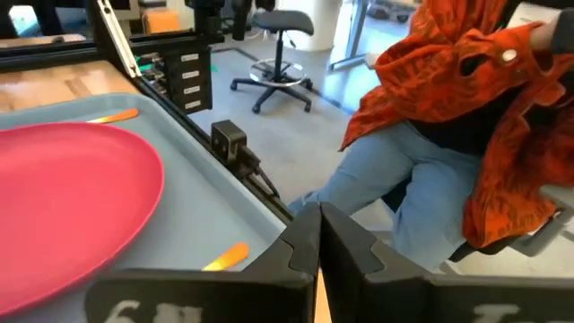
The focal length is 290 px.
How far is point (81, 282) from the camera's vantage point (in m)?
0.238

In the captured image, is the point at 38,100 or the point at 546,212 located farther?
the point at 546,212

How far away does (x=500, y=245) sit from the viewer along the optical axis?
750 millimetres

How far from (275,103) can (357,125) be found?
4.286 feet

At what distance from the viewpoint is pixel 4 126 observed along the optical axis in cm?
40.7

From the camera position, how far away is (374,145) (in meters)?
0.813

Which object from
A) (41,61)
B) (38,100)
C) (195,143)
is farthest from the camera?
(41,61)

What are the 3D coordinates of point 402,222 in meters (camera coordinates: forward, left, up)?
(0.805, -0.313, -0.160)

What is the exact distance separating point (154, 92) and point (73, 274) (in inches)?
15.13

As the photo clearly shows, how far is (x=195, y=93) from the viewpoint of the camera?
2.642ft

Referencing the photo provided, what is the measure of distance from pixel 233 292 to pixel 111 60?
0.738 m

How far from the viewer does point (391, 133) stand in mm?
785

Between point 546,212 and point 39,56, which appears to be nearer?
point 39,56

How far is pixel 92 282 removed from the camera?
26.3cm

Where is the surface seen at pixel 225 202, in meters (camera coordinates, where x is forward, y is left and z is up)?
(0.358, 0.079, -0.047)

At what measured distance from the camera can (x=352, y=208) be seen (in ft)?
3.076

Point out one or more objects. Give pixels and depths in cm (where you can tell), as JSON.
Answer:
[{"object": "orange handle", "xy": [224, 257], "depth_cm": 30.2}, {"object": "plate", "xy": [73, 194], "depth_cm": 33.0}, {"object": "orange jacket", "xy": [439, 88]}]

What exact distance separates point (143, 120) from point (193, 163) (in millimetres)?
141
